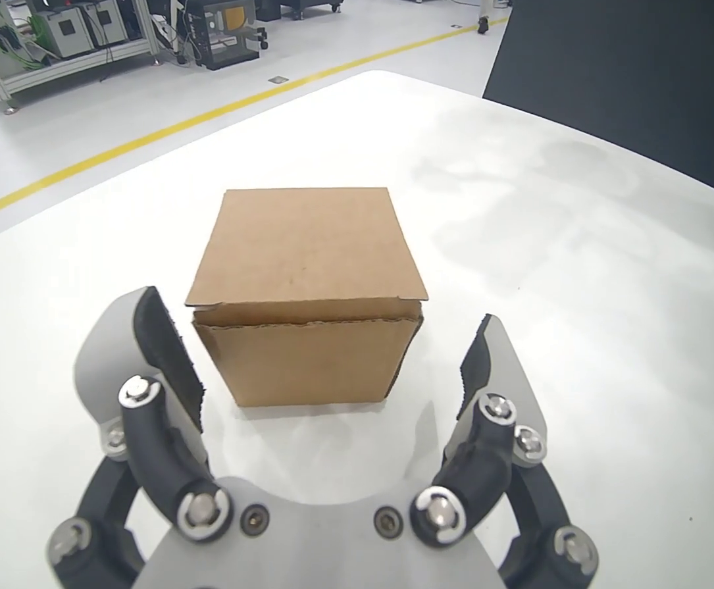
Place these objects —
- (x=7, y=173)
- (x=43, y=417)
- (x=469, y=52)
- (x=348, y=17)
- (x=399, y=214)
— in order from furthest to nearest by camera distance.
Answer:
(x=348, y=17) > (x=469, y=52) > (x=7, y=173) > (x=399, y=214) > (x=43, y=417)

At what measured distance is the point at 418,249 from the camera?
25.6cm

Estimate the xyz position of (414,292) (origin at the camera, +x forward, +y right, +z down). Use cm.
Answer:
(11.1, 2.0, -0.1)

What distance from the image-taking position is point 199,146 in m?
0.33

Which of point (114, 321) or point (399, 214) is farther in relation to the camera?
point (399, 214)

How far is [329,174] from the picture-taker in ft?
1.03

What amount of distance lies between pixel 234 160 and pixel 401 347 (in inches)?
11.31

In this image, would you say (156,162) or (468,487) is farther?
(156,162)

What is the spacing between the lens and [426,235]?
0.876 ft

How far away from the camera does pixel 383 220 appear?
0.14 m

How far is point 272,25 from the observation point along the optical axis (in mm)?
3258

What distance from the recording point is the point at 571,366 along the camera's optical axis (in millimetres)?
202

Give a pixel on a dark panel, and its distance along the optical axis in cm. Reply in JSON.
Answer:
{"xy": [622, 48], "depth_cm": 72.0}

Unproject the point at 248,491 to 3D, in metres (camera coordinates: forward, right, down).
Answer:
(0.059, -0.021, 0.039)

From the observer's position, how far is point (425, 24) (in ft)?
11.85

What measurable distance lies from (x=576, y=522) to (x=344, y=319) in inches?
5.89

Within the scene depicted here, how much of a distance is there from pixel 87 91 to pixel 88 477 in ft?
9.77

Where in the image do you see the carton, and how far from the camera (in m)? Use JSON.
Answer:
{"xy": [307, 345], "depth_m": 0.122}

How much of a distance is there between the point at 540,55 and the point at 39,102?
9.680 ft
